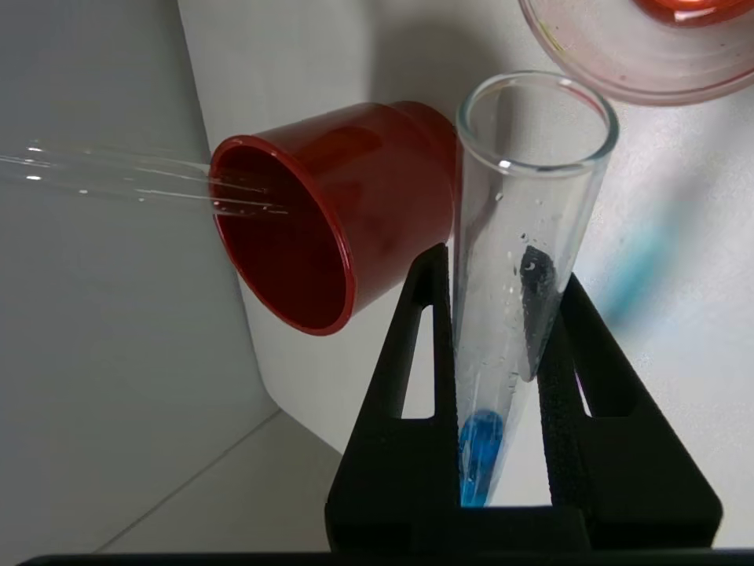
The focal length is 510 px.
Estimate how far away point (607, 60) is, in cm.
16.0
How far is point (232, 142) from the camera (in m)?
0.180
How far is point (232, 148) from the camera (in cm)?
18.4
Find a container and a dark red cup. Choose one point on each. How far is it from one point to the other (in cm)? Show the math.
Container: pixel (680, 54), depth ~ 16.2 cm
Dark red cup: pixel (327, 213), depth ~ 16.6 cm
Gap across the image ~ 12.5 cm
Depth gap = 16.6 - 16.2 = 0.4 cm
Total distance = sqrt(gap across the image**2 + depth gap**2) = sqrt(12.5**2 + 0.4**2) = 12.5 cm
